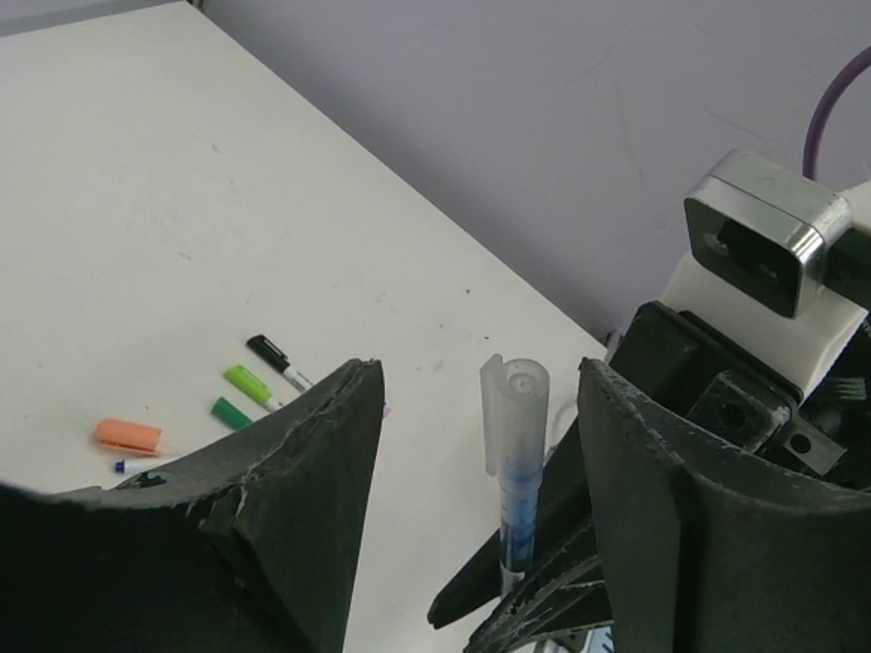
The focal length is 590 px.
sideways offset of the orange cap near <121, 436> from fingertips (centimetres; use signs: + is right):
-25.1
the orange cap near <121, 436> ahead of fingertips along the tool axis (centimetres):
10.1
